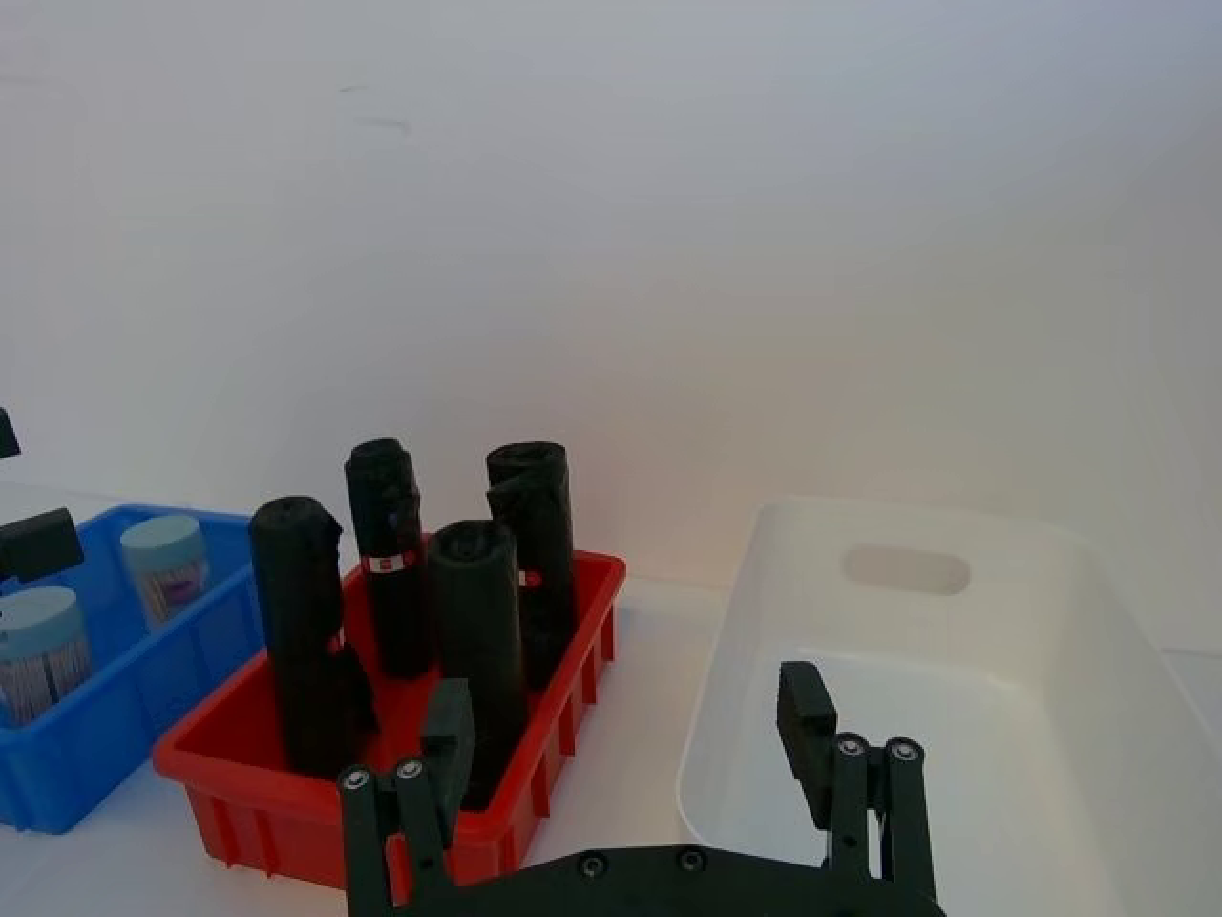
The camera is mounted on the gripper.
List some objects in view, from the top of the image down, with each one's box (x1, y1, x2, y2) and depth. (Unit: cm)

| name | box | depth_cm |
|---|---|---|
| black plastic bag roll | [344, 439, 433, 678] | 45.0 |
| black plastic bag roll | [487, 441, 577, 690] | 42.7 |
| black plastic bag roll | [248, 497, 378, 779] | 39.2 |
| white plastic bin | [678, 499, 1222, 917] | 39.6 |
| blue plastic bin | [0, 504, 263, 833] | 37.5 |
| black plastic bag roll | [428, 520, 527, 810] | 32.9 |
| red plastic bin | [153, 552, 626, 900] | 38.3 |

